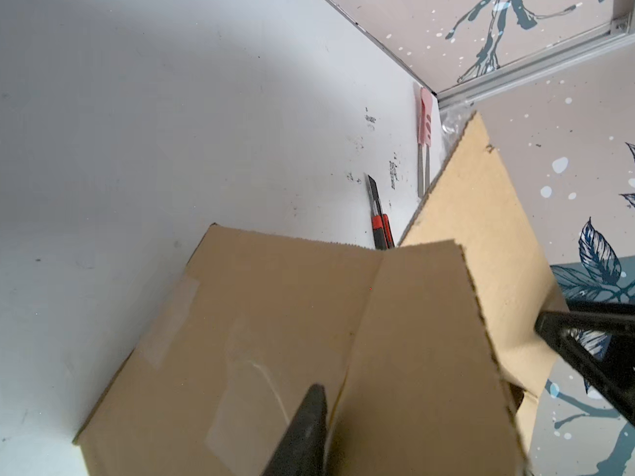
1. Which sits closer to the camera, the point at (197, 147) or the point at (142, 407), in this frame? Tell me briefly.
The point at (142, 407) sits closer.
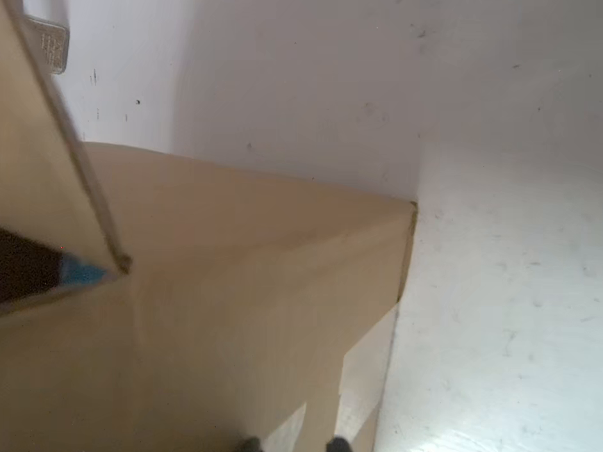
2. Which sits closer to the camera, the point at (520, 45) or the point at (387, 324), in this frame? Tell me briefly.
The point at (520, 45) sits closer.
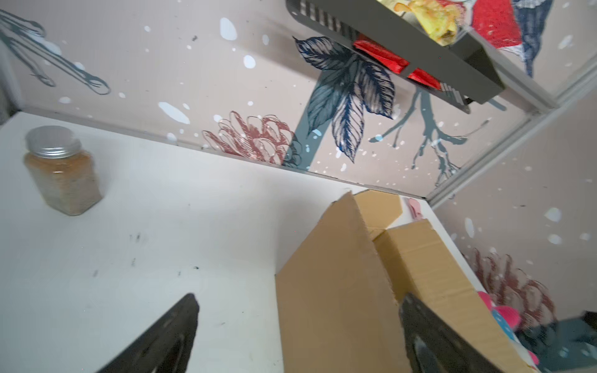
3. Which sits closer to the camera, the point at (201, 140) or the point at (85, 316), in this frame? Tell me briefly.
The point at (85, 316) sits closer.
